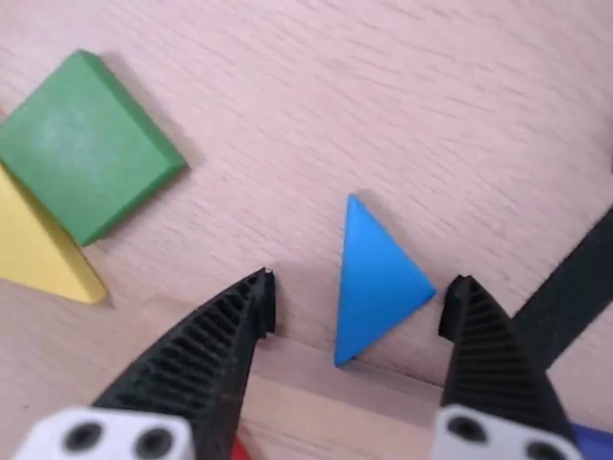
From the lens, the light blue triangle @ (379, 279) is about 4.6in away.
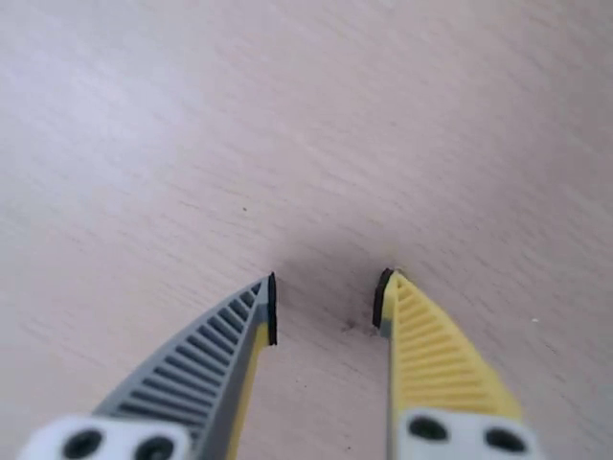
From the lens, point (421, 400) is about 3.3in away.
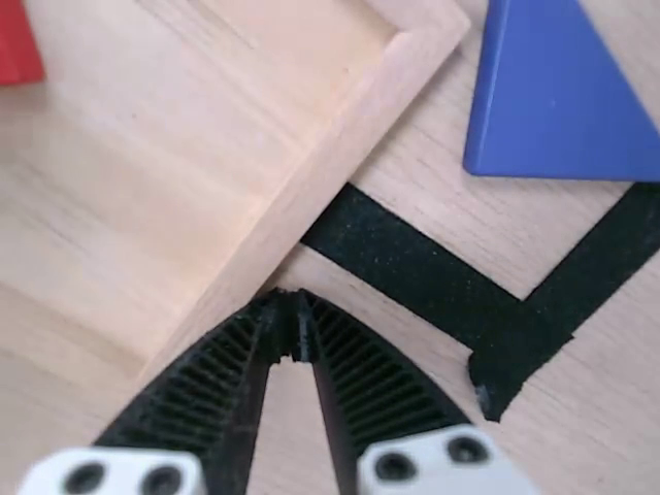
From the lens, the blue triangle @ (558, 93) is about 3.7in away.
